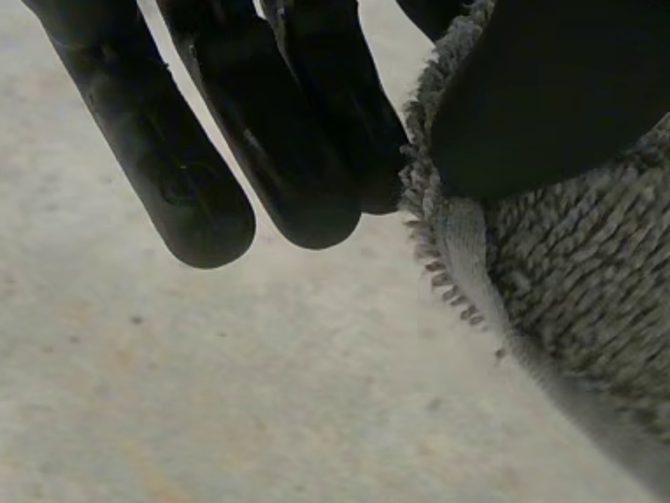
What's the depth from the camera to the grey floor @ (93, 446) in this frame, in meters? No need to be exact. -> 0.62
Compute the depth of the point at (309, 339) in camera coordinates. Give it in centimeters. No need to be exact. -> 62
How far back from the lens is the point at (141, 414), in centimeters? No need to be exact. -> 62
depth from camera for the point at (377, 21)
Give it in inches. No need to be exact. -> 28
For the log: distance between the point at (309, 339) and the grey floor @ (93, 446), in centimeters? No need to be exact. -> 21
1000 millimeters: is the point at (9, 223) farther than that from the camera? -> No.
